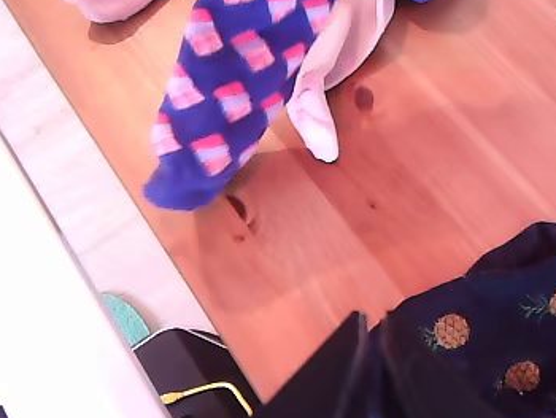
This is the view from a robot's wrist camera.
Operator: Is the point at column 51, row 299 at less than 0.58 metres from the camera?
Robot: Yes
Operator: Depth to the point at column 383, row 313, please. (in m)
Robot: ~0.36 metres
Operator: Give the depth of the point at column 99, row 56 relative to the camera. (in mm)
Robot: ~463 millimetres
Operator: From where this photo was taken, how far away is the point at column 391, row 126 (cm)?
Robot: ~41 centimetres
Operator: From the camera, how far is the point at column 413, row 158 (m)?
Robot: ~0.40 metres
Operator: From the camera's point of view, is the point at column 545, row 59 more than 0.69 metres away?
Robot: No
